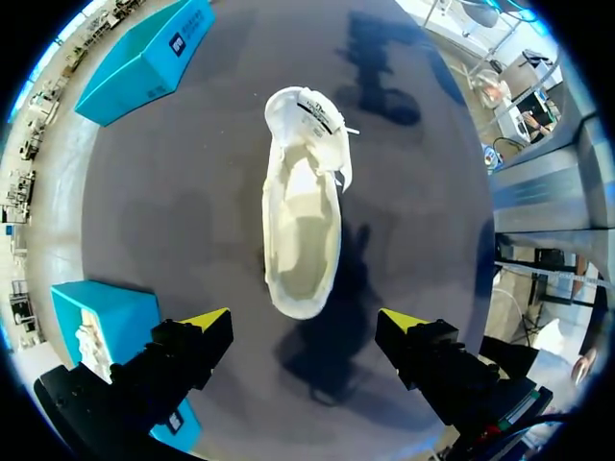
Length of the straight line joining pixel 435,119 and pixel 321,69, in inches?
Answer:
9.2 in
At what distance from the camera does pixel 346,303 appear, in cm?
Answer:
27.5 cm
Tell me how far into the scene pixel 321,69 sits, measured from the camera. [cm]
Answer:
28.2 cm
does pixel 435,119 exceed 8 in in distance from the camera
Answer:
yes
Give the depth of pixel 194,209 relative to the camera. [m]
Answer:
0.280 m
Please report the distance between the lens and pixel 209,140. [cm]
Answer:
28.2 cm
